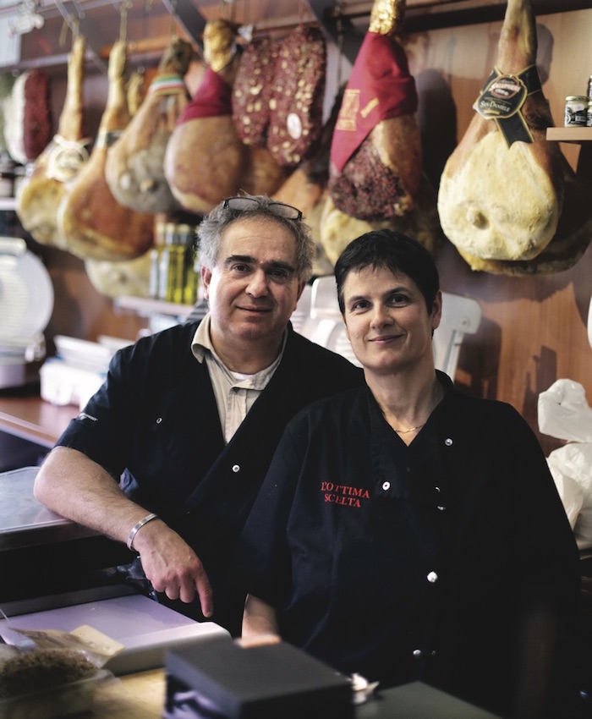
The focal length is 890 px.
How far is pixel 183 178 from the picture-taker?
9.75 ft

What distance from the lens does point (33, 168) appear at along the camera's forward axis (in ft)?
13.0

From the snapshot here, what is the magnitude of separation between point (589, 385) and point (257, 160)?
4.28 feet

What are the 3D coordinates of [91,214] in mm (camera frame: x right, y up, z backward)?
(-808, 574, -3539)

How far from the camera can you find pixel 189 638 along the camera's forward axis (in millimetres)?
1306

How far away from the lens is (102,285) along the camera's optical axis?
3875 mm

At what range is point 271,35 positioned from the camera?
130 inches

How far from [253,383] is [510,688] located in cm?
78

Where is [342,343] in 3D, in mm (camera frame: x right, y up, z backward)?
(134, 46, -2604)

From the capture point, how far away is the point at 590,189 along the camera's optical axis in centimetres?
226

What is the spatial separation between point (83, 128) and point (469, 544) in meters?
3.02

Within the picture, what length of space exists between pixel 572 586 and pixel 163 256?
2.47 metres

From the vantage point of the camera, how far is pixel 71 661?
1086 mm

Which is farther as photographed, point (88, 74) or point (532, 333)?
point (88, 74)

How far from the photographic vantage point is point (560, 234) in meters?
2.26

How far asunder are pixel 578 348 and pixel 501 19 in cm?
98

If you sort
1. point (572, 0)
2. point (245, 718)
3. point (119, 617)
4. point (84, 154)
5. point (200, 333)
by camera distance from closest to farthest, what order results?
point (245, 718), point (119, 617), point (200, 333), point (572, 0), point (84, 154)

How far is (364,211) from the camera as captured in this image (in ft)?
8.25

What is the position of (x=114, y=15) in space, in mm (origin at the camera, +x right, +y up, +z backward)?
(-823, 1560, -4059)

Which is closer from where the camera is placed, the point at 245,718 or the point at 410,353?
the point at 245,718

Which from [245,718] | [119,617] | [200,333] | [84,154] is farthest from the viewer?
[84,154]

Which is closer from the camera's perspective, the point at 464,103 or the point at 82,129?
the point at 464,103

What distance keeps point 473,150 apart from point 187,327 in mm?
855
